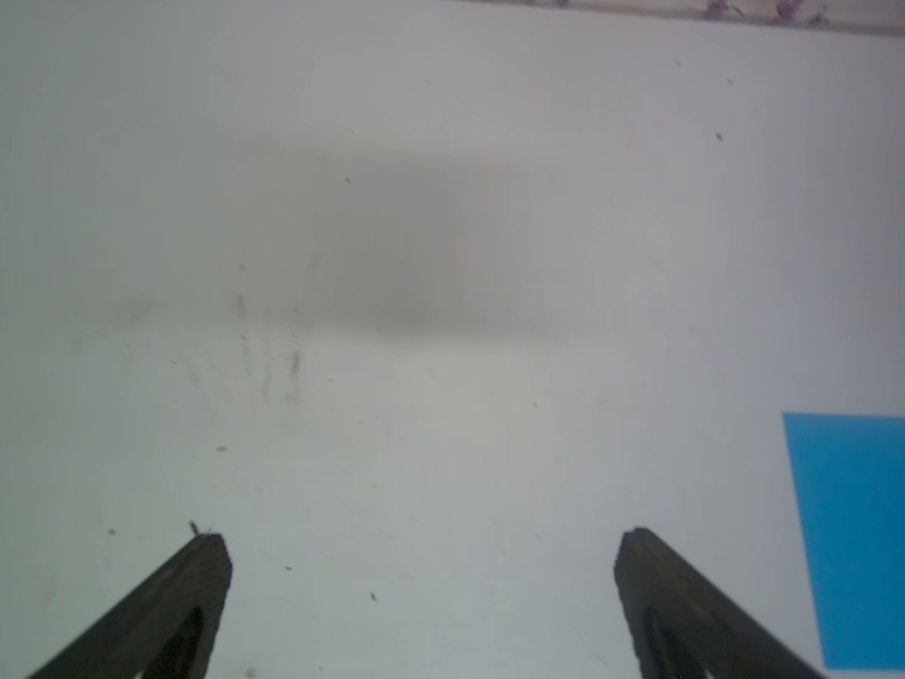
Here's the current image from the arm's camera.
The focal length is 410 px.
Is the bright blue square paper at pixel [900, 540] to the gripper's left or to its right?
Measured against the claw, the bright blue square paper at pixel [900, 540] lies right.

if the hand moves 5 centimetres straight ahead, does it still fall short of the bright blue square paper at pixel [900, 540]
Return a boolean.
true

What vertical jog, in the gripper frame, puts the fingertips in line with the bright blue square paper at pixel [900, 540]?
The up/down offset of the bright blue square paper at pixel [900, 540] from the tool axis, in the gripper's own frame, is 11.4 centimetres down.

